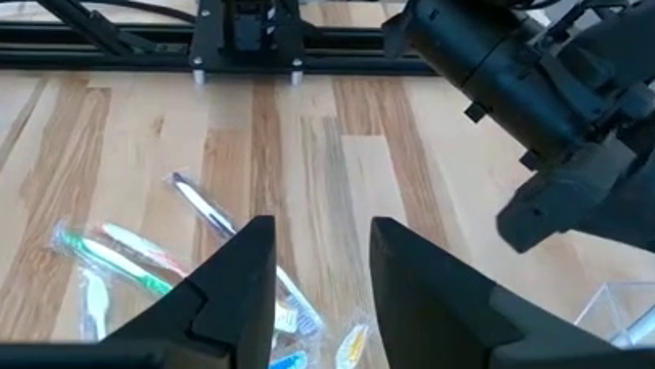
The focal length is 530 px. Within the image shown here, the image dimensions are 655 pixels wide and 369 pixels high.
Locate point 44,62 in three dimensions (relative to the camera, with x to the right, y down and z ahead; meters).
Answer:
(-0.310, -0.133, 0.535)

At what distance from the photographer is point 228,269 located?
0.08 m

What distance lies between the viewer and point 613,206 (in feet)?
0.90

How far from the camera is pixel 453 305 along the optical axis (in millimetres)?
71

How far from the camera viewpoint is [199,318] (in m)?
0.06

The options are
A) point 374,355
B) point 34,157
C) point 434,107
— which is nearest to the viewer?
point 374,355

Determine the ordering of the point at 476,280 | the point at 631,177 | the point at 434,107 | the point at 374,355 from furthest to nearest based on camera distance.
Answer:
1. the point at 434,107
2. the point at 374,355
3. the point at 631,177
4. the point at 476,280

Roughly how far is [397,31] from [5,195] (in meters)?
0.34

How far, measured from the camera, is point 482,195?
0.48m

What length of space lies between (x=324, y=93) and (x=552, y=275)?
278 mm

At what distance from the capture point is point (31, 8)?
2.020 feet

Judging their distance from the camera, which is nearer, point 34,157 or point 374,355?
point 374,355

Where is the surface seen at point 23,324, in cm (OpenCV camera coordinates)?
(-20.6, 9.5, 34.2)

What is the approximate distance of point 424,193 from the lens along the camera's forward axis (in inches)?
18.61

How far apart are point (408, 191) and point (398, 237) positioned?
1.249 feet

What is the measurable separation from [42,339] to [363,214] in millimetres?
257

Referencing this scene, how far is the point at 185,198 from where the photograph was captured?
438 mm

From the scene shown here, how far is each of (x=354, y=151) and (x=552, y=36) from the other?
23.7cm

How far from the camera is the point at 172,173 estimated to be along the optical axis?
455mm

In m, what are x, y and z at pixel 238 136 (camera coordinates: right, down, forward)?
(-0.087, -0.046, 0.499)

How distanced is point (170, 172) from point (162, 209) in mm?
44

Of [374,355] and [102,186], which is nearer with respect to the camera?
[374,355]

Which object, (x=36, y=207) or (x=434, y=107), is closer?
(x=36, y=207)
